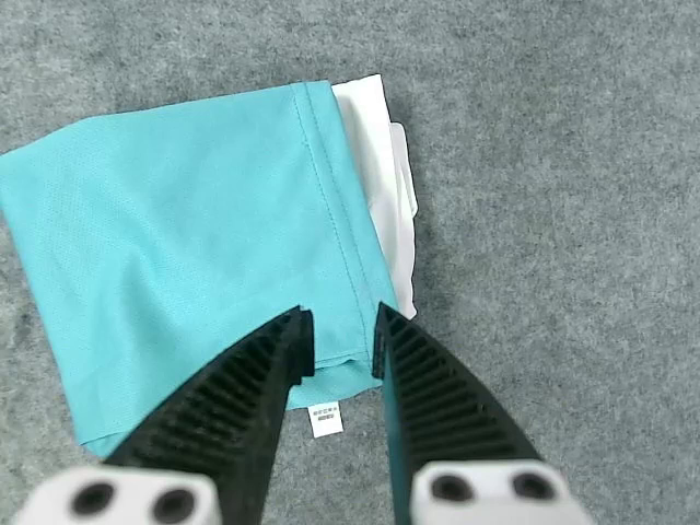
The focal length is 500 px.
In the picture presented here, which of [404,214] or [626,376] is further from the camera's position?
[626,376]

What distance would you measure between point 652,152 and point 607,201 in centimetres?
4.0

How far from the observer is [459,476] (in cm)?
7.8

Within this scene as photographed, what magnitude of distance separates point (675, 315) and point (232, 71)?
29.2 cm

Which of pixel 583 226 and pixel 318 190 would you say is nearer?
pixel 318 190

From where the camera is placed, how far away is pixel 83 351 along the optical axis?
0.753 feet

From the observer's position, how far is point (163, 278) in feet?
0.736

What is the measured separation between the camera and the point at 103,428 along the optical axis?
21.7 centimetres

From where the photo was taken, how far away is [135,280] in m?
0.225

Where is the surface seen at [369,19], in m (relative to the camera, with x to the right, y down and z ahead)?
(0.014, -0.131, 0.277)

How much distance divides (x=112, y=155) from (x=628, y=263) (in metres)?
0.283

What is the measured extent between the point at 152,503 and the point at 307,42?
0.253 meters

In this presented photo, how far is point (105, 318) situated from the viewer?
226mm

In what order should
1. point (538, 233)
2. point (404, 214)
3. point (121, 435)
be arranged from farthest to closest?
point (538, 233) → point (404, 214) → point (121, 435)

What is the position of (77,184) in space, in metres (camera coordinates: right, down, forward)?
(-0.119, -0.032, 0.222)

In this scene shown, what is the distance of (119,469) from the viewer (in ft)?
0.256

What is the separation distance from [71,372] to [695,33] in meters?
0.393

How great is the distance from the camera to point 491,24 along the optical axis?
0.935 feet

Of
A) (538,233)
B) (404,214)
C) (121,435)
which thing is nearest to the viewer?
(121,435)

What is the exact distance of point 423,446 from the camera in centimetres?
8.7

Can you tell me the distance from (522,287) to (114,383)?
218mm

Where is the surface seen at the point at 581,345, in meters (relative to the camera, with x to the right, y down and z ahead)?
(0.138, 0.052, 0.291)

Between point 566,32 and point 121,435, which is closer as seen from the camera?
point 121,435
